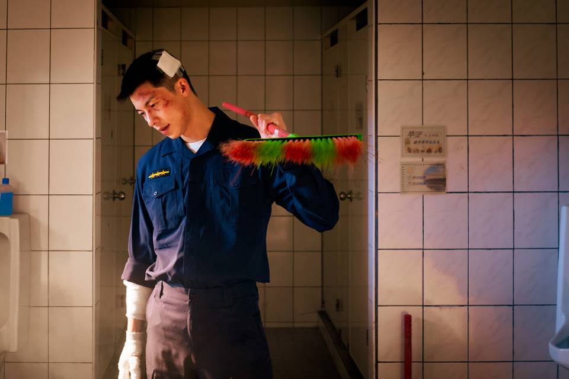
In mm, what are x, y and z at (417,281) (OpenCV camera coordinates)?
(556, 385, 2336)

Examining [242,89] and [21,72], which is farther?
[242,89]

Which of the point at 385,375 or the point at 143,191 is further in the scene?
the point at 385,375

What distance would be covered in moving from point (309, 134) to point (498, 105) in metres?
1.41

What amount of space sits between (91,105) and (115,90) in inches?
23.7

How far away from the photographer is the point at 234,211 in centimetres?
146

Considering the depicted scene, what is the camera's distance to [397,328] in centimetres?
234

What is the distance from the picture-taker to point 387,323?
234 centimetres

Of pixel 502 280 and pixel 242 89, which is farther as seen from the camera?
pixel 242 89

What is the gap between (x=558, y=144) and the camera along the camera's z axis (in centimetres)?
234

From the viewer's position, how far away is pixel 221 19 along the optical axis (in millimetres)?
3502

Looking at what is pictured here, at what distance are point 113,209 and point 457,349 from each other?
5.82 ft

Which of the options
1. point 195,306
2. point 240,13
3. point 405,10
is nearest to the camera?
point 195,306

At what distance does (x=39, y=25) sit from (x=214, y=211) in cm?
141

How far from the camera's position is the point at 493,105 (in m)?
2.32

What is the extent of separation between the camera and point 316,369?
10.0 feet

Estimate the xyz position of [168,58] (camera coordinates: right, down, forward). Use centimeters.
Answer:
(-30, -33, 143)

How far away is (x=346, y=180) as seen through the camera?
2.93 meters

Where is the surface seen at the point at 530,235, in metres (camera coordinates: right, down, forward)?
(1.04, 0.19, 2.35)

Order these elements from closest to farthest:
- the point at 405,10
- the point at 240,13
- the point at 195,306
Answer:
1. the point at 195,306
2. the point at 405,10
3. the point at 240,13

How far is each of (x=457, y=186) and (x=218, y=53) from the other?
1849 mm

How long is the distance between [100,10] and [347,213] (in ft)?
5.04

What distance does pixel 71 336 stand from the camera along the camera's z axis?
7.80ft
